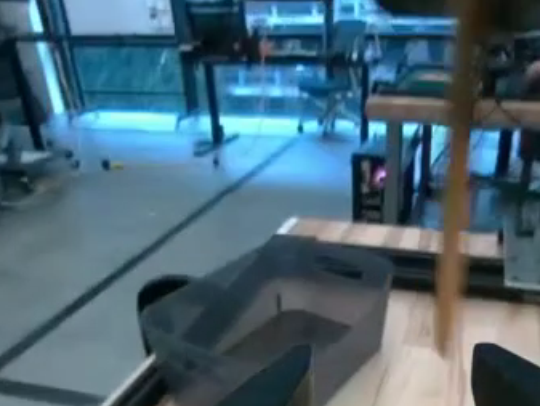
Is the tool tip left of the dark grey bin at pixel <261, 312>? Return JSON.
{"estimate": false}
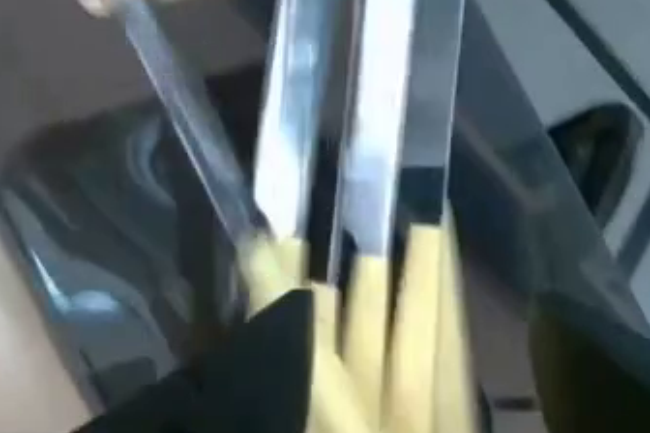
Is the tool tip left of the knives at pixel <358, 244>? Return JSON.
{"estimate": false}
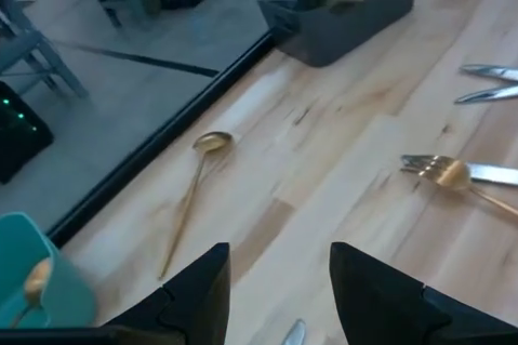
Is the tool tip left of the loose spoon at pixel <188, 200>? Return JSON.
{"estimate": false}
